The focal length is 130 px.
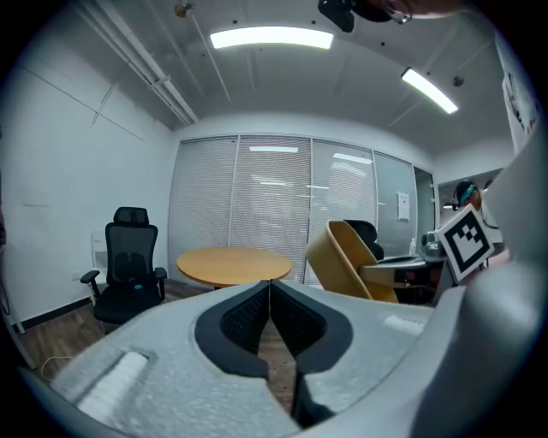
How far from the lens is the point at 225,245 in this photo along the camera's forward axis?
5.713ft

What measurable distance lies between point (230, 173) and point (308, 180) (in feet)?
3.669

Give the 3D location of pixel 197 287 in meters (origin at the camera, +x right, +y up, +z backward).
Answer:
(-1.188, -1.101, -1.705)

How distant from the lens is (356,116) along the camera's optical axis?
1.739 metres

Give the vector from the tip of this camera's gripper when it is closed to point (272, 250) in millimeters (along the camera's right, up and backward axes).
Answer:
(-18, -393, -1623)

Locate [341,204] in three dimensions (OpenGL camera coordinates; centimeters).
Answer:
(97.4, 19.7, -172.8)

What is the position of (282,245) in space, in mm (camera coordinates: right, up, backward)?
(118, -375, -1732)

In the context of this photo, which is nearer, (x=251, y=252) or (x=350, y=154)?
(x=251, y=252)

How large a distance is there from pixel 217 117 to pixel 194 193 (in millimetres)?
1367

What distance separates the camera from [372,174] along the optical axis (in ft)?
5.681

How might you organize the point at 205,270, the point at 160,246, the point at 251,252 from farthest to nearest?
the point at 160,246 → the point at 251,252 → the point at 205,270

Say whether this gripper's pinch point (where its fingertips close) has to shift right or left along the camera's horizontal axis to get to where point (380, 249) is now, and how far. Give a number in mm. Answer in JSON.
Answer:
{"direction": "right", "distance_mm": 676}

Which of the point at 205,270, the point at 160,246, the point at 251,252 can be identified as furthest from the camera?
the point at 160,246

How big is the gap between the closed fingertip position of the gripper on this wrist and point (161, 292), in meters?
1.323

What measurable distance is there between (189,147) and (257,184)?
4.532ft

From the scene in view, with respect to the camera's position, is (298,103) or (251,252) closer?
(251,252)

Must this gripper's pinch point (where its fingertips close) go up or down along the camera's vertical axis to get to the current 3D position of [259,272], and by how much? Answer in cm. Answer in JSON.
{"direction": "down", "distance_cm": 32.8}

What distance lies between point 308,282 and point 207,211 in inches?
70.29

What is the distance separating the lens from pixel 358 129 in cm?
173.8

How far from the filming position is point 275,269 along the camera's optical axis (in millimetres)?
923

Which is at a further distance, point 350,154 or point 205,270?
point 350,154

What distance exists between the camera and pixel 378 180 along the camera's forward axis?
5.644 feet

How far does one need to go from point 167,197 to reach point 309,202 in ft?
7.298

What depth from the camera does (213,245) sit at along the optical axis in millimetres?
1746

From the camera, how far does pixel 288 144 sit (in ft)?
5.769

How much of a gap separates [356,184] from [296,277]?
1647 mm

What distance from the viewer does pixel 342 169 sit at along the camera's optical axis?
1739 millimetres
